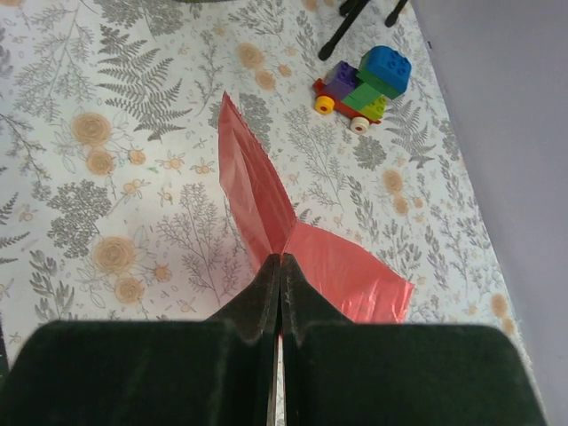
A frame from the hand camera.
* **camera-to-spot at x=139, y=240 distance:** 0.39 metres
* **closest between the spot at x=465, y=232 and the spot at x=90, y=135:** The spot at x=90, y=135
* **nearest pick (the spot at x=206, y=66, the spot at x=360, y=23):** The spot at x=206, y=66
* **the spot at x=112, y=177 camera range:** 0.39 metres
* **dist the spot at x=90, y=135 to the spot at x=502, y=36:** 0.62 metres
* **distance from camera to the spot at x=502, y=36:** 0.55 metres
